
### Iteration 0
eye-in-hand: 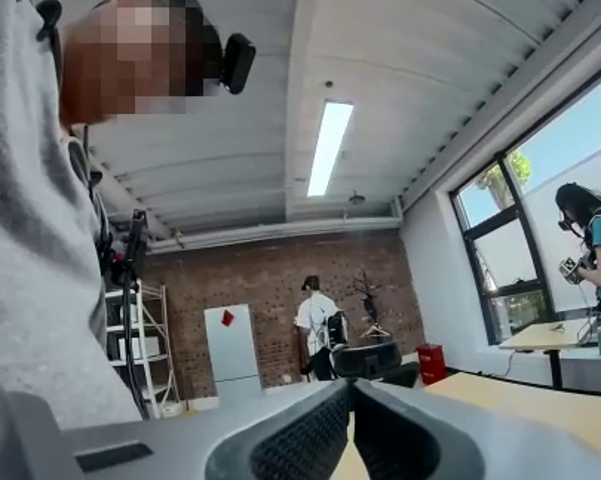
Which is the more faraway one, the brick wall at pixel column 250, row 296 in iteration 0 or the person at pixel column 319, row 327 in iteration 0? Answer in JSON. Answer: {"value": "brick wall"}

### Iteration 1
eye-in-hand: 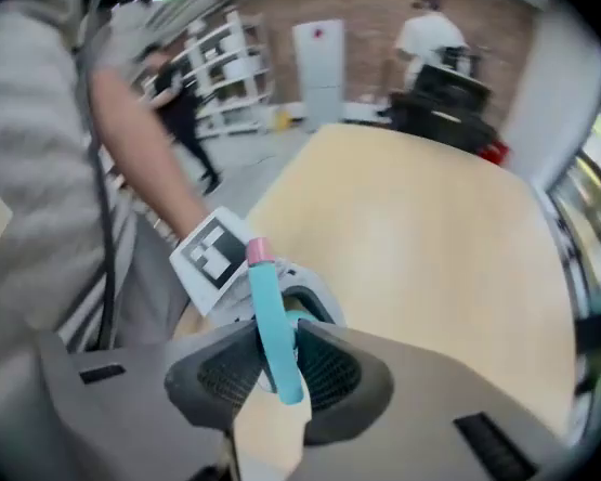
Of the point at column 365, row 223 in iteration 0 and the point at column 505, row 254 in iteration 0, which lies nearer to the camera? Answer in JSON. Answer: {"value": "point at column 505, row 254 in iteration 0"}
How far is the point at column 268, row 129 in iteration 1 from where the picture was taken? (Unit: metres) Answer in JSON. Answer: {"value_m": 2.53}
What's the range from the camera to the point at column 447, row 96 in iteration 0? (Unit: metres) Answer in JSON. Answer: {"value_m": 1.67}
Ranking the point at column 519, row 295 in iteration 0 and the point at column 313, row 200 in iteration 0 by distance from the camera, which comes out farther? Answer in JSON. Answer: {"value": "point at column 313, row 200 in iteration 0"}
